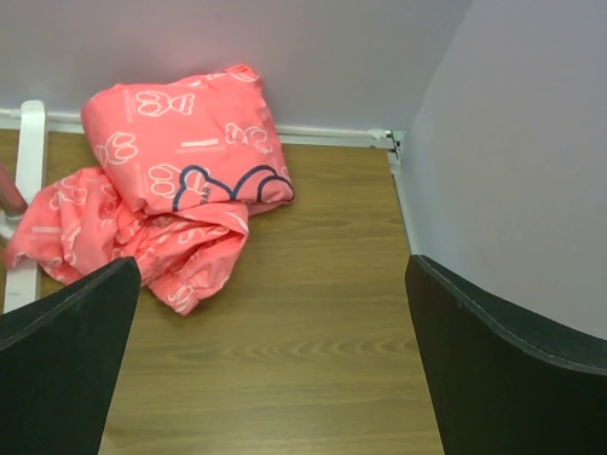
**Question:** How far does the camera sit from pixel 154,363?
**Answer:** 49 centimeters

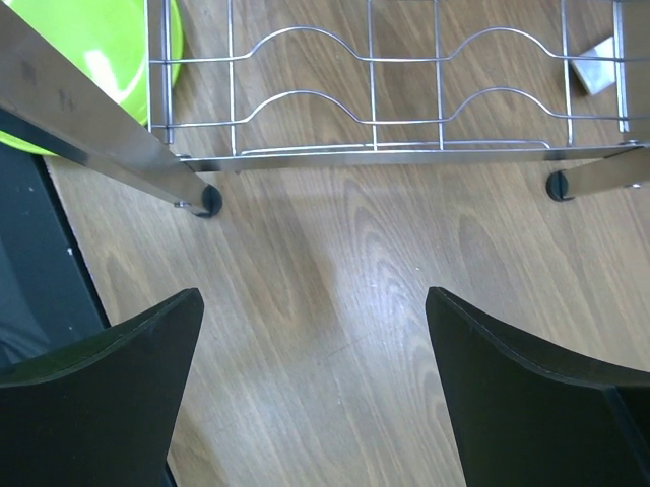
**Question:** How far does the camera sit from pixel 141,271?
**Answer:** 27 centimeters

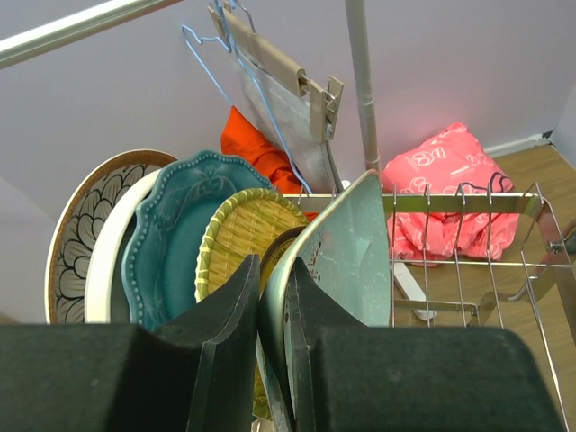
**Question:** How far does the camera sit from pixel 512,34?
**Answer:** 65 centimeters

